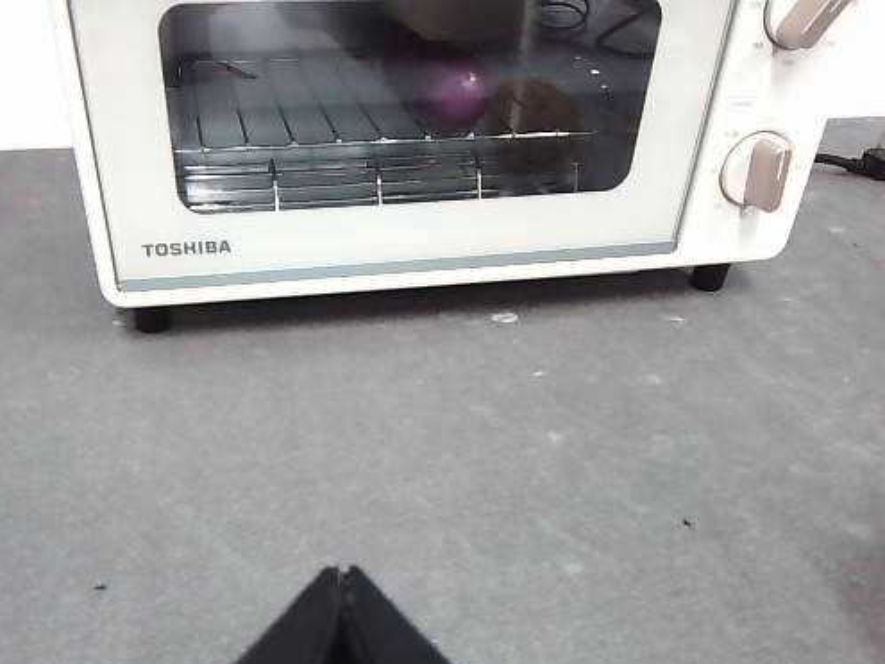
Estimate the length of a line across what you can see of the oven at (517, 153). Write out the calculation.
Real size ~ 35.6 cm
Endpoints: (77, 153), (814, 153)
Size in pixels = 814 - 77 = 737 px
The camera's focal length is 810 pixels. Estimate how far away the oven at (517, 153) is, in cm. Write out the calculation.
Distance = focal length * real size / size in pixels = 810 * 35.6 / 737 = 39.1 cm
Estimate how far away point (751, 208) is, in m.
0.422
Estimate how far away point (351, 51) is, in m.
0.355
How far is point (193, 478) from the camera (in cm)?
33.3
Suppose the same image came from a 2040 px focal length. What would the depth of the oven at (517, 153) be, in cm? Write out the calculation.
Distance = focal length * real size / size in pixels = 2040 * 35.6 / 737 = 98.5 cm
